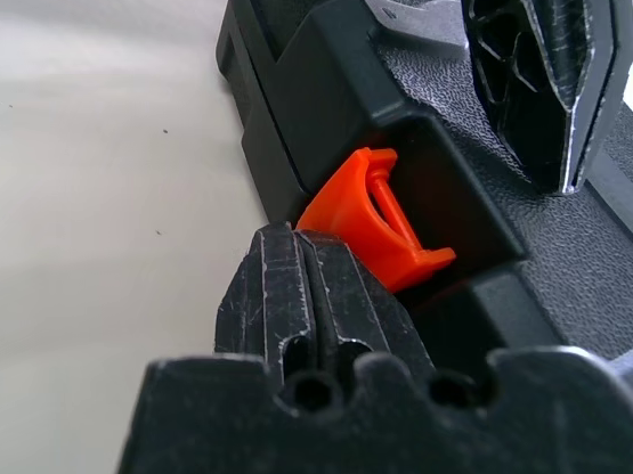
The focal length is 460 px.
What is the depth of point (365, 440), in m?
0.054
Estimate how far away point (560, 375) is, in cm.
6.0
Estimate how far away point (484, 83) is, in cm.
10.7
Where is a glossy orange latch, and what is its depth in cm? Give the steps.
Location: (380, 237)
Edge pixels: (330, 179), (452, 261)
Size in the image = sqrt((452 - 330)**2 + (261 - 179)**2) = 147 px
True size ~ 3.1 cm
Depth = focal length * true size / size in the image = 460 * 3.1 / 147 = 9.7 cm
